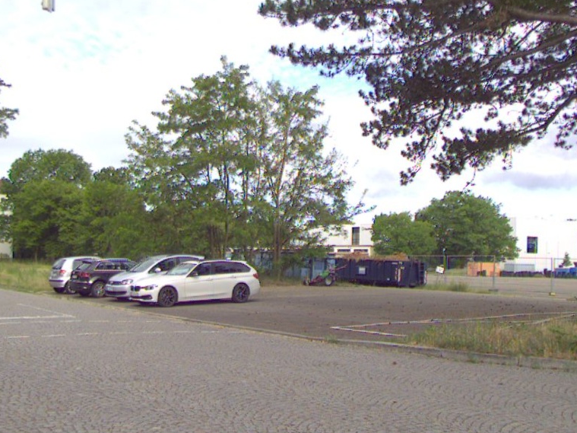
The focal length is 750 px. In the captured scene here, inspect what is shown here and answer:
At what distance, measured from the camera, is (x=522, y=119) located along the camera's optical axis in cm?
2084

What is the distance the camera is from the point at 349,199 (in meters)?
37.8

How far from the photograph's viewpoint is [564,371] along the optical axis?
1066cm

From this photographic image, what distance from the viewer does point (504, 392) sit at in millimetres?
8752

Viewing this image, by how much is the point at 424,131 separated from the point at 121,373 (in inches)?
572

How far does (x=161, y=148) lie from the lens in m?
34.7

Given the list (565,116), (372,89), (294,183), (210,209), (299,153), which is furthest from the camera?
(299,153)

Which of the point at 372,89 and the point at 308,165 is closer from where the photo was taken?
the point at 372,89

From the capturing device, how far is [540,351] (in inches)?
486

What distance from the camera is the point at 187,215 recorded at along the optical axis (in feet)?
109

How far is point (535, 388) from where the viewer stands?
9036 millimetres

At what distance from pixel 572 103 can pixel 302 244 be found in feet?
58.9

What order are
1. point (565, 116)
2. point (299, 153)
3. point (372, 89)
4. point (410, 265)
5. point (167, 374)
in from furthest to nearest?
point (410, 265), point (299, 153), point (565, 116), point (372, 89), point (167, 374)

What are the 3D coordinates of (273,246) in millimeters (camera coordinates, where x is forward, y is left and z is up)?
(38501, 857, -1453)

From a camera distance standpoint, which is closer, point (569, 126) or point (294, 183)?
point (569, 126)

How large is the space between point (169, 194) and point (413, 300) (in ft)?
49.2

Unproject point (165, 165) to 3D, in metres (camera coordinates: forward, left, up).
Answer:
(33.69, 5.63, 2.23)

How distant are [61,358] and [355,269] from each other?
1516 inches

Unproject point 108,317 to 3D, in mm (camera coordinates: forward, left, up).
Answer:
(16394, 4057, -2178)

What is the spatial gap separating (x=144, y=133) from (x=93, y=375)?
28.0 meters

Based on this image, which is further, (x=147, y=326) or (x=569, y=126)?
(x=569, y=126)

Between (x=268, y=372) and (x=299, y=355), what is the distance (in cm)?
170

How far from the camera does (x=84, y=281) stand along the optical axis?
27580 millimetres
